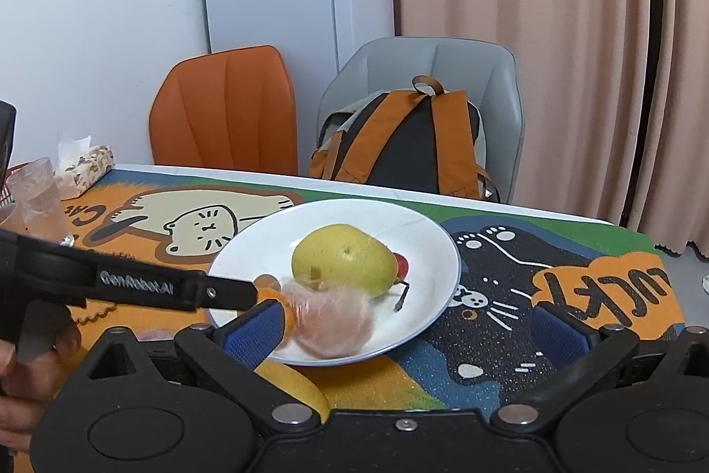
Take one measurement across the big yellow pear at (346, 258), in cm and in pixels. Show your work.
Real size ≈ 8.1 cm
Endpoints: (293, 253), (397, 264)
Size in the image = √((397 - 293)² + (264 - 253)²) = 105 px
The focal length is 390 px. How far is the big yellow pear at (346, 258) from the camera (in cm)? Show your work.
Distance = focal length · real size / size in the image = 390 · 8.1 / 105 = 30.1 cm
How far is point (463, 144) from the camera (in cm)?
68.0
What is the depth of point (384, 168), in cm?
69.8
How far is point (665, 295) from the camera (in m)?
0.295
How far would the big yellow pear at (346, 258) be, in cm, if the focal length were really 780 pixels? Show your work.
Distance = focal length · real size / size in the image = 780 · 8.1 / 105 = 60.2 cm
